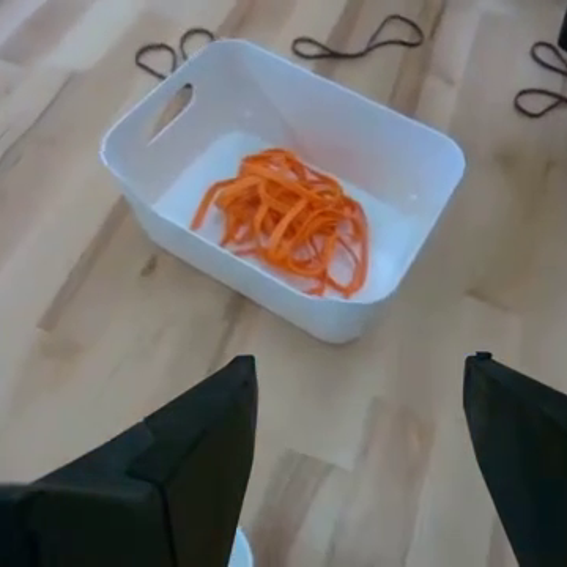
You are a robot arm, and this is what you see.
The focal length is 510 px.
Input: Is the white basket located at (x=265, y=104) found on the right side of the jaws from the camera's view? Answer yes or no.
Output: No.
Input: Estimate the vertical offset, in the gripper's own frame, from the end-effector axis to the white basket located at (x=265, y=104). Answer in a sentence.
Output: The gripper should go 5.5 centimetres up.
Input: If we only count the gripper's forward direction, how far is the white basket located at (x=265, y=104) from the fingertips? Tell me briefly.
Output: About 30.9 centimetres along the axis.
